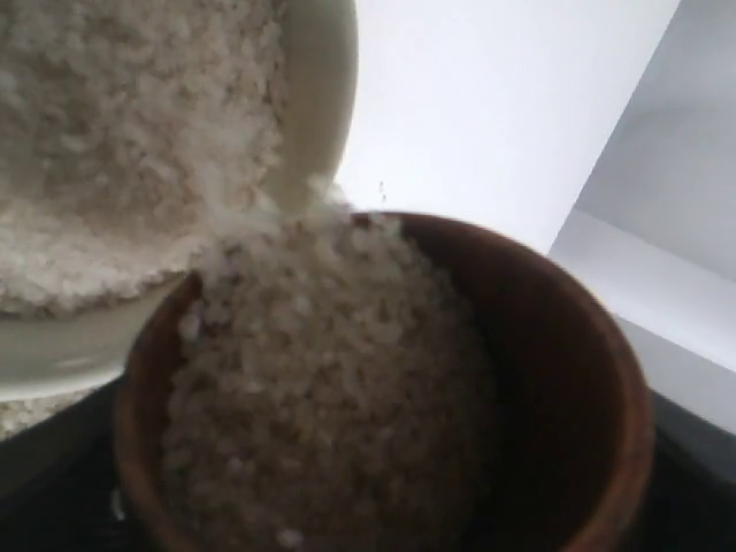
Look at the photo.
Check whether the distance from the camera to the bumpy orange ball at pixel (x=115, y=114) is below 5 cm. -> No bumpy orange ball in this image
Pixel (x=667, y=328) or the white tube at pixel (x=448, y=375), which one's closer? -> No white tube in view
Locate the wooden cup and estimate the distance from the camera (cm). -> (x=552, y=380), 9.2 cm
